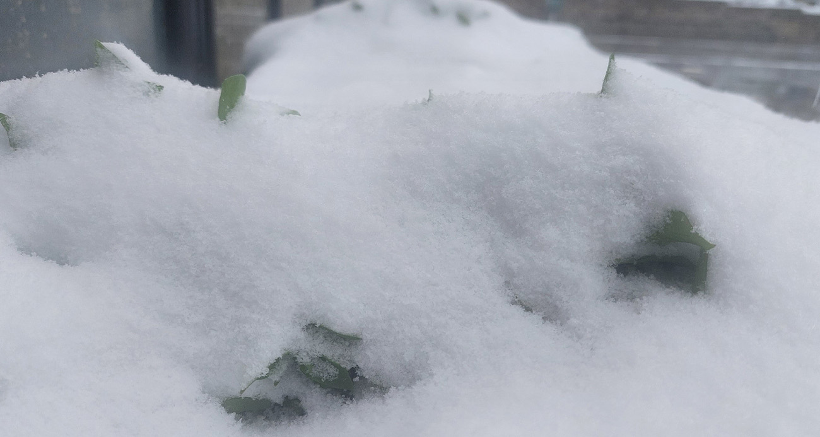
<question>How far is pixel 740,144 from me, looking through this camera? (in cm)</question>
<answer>38.4</answer>
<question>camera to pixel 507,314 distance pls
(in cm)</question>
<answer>35.9</answer>
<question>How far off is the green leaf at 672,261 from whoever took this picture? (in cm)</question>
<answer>36.3</answer>
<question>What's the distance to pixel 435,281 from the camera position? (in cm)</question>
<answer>36.0</answer>
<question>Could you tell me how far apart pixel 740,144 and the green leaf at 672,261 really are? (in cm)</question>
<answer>8.4</answer>
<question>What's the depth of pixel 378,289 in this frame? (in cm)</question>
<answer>35.4</answer>
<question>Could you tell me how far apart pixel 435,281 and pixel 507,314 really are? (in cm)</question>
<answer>4.3</answer>
